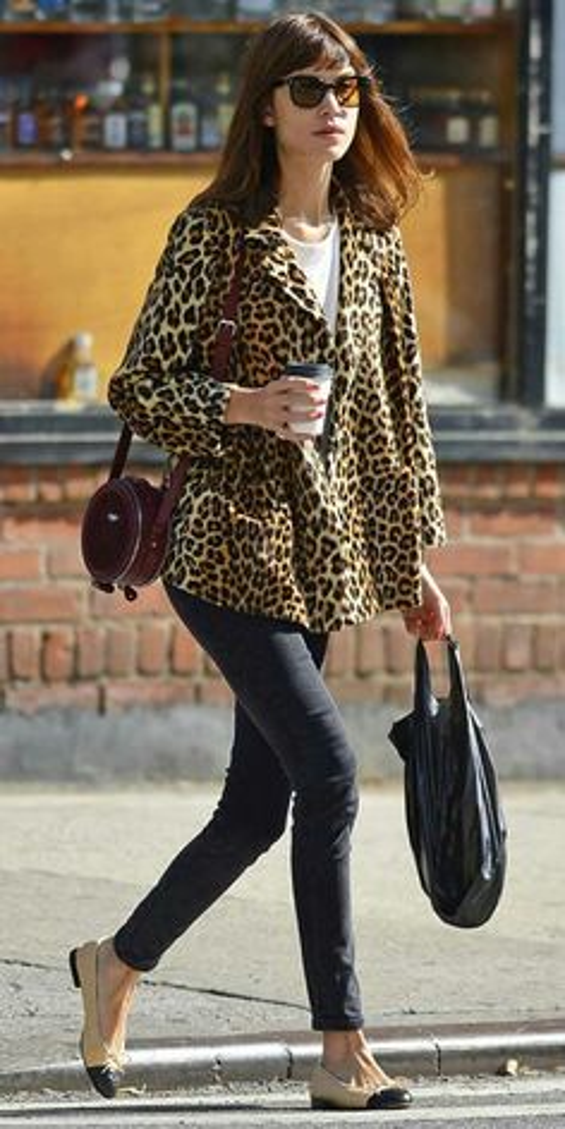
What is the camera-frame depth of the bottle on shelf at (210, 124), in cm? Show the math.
Opposite edges: (213, 88), (213, 152)
Actual span parallel to the image plane ≈ 18.9 cm
Apparent span = 152 − 88 = 64 px
Focal length ≈ 6120 px
Distance from the camera = focal length × actual span ÷ apparent span = 6120 × 18.9 ÷ 64 = 1807.3 cm
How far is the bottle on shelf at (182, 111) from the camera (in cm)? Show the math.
Opposite edges: (185, 79), (185, 153)
Actual span parallel to the image plane ≈ 21.8 cm
Apparent span = 153 − 79 = 74 px
Distance from the camera = focal length × actual span ÷ apparent span = 6120 × 21.8 ÷ 74 = 1802.9 cm
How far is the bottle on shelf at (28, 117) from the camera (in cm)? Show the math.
Opposite edges: (24, 77), (27, 149)
Actual span parallel to the image plane ≈ 20.7 cm
Apparent span = √((27 − 24)² + (149 − 77)²) = 72 px
Distance from the camera = focal length × actual span ÷ apparent span = 6120 × 20.7 ÷ 72 = 1759.5 cm
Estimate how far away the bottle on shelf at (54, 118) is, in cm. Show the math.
Opposite edges: (50, 92), (54, 152)
Actual span parallel to the image plane ≈ 17.5 cm
Apparent span = √((54 − 50)² + (152 − 92)²) = 60 px
Distance from the camera = focal length × actual span ÷ apparent span = 6120 × 17.5 ÷ 60 = 1785.0 cm
